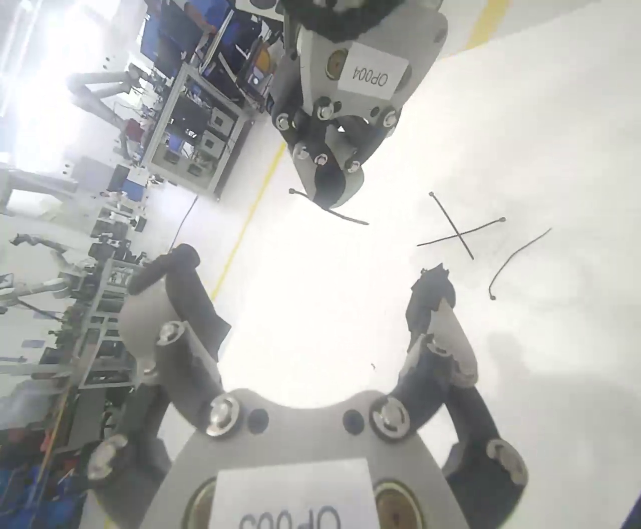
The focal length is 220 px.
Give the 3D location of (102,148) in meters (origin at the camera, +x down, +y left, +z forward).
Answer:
(-2.214, 3.967, 4.315)

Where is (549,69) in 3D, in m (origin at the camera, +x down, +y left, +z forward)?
(-0.238, -0.297, 0.275)

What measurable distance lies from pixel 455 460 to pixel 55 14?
5616 mm

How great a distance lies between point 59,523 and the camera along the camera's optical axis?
111.48 inches

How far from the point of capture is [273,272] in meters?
0.551

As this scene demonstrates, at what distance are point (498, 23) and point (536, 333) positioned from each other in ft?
5.454

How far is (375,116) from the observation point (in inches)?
5.19

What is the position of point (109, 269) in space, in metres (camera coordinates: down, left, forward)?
(0.116, 3.296, 3.704)

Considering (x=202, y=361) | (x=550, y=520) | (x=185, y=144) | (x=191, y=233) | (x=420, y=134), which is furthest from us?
(x=191, y=233)

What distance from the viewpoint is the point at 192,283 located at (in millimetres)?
93

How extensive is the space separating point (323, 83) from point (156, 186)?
22.863 feet

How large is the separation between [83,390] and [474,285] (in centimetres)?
472.8

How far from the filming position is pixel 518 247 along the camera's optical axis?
24.8 centimetres

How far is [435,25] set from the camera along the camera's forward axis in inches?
4.01

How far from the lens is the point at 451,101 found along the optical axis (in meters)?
0.355

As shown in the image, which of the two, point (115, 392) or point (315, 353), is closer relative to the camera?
point (315, 353)

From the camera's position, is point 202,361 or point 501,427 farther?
point 501,427

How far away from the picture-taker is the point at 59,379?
3212 mm

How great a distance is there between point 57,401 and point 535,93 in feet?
16.617

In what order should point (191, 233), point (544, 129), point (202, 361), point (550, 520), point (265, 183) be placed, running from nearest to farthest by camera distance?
1. point (202, 361)
2. point (550, 520)
3. point (544, 129)
4. point (265, 183)
5. point (191, 233)

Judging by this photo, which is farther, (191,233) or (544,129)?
(191,233)

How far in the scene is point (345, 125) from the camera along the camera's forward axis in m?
0.156

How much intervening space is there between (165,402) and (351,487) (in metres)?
0.060
